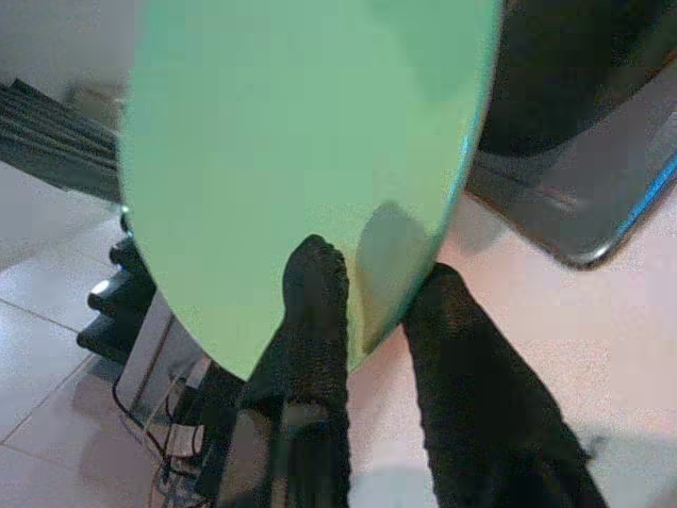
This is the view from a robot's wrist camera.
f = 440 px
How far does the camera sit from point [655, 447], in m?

I'd estimate 0.124 meters.

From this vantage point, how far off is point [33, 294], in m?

Somewhere near 0.949 meters.

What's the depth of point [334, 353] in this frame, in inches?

2.8 inches, roughly.

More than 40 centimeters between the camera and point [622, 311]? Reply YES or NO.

NO

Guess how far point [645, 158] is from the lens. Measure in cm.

17.3 centimeters or so.

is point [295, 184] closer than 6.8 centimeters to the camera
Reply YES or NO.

NO

